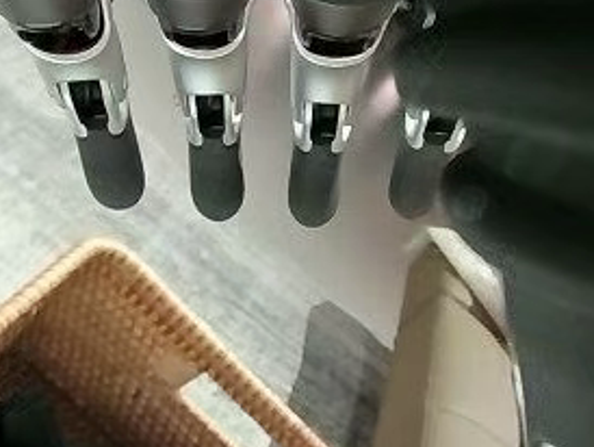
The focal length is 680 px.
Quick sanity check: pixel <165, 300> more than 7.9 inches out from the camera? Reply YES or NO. YES
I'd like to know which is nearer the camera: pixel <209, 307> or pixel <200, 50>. pixel <200, 50>
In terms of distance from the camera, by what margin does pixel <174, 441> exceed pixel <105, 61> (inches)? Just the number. 9.4
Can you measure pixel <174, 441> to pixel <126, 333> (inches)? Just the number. 2.9
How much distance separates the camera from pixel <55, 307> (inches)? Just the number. 14.2
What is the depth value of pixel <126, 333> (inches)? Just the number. 14.5
